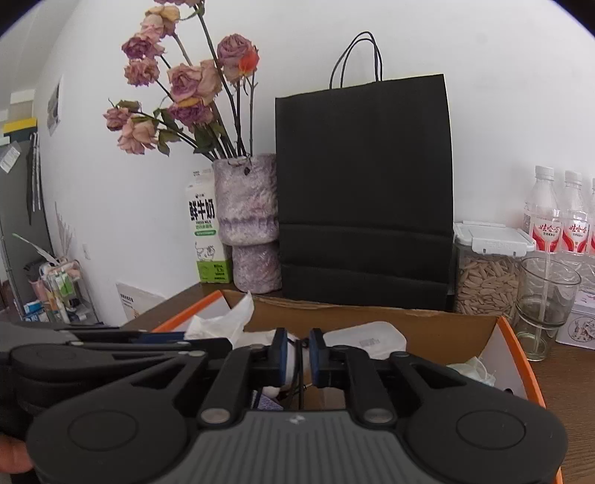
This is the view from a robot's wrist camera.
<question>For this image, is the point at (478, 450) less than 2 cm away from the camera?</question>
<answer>No.</answer>
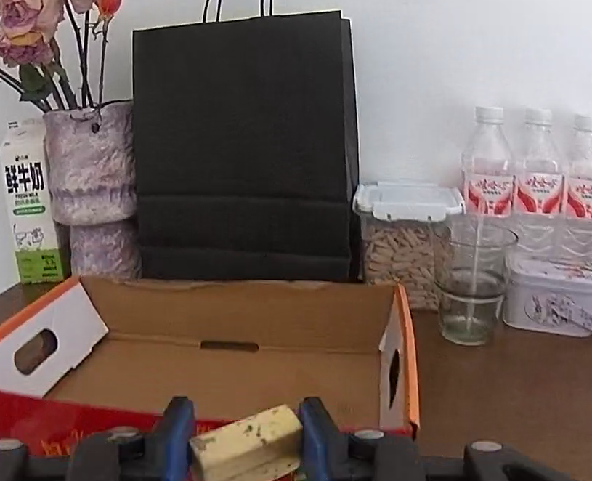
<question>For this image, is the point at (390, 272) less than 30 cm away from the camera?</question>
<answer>No.</answer>
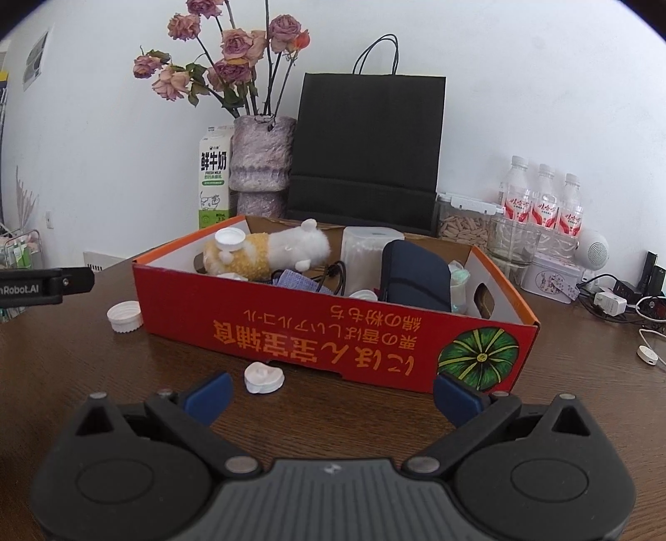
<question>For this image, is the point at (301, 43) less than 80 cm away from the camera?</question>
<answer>Yes.</answer>
